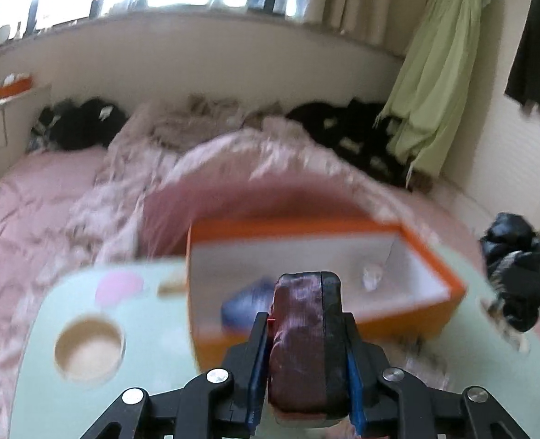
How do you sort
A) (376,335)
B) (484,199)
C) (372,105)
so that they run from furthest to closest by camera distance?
(372,105)
(484,199)
(376,335)

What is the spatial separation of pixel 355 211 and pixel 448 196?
2.836 ft

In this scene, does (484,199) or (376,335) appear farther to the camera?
(484,199)

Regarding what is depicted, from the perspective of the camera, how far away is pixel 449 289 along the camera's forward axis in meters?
0.224

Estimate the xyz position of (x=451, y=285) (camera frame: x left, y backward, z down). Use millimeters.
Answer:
(-172, -223, 59)

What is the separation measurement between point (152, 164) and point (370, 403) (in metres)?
0.861

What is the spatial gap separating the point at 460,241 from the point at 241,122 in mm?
943

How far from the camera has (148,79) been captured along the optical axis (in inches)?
42.62

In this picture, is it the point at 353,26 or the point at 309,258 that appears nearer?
the point at 309,258

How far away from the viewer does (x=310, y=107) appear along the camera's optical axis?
1.244 meters

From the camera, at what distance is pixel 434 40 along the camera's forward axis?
0.845 m

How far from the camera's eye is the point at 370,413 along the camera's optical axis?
0.057 meters

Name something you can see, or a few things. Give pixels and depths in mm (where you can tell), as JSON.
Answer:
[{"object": "pink bedspread", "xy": [27, 218]}, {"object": "orange box", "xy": [413, 319], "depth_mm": 194}, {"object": "pale green table", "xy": [41, 407]}, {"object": "dark red pouch", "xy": [305, 347], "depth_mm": 88}]

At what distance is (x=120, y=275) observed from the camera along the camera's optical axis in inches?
11.31

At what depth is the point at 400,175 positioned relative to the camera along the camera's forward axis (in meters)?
1.091

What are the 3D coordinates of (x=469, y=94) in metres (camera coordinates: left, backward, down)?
(-0.792, -0.865, -0.547)

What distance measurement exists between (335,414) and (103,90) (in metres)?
1.448

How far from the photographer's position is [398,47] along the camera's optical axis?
1.058 metres
